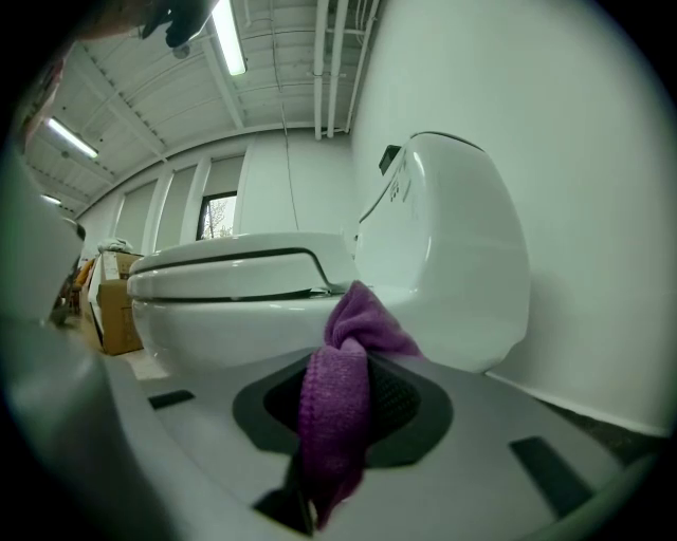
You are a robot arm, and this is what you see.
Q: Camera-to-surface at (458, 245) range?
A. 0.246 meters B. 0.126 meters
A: B
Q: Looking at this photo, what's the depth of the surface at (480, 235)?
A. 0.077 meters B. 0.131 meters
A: B
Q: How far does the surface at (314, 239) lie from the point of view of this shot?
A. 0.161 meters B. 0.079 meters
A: A
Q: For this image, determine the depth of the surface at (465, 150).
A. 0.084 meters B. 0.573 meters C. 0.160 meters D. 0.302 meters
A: C
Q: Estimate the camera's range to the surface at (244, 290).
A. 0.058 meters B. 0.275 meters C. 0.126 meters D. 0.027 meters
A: C
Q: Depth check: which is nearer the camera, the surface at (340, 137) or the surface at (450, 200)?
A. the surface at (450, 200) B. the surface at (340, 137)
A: A
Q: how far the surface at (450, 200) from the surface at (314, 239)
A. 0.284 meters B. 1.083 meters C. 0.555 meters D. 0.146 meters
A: D
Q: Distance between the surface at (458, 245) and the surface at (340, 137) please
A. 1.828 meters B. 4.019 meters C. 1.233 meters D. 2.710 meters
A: D
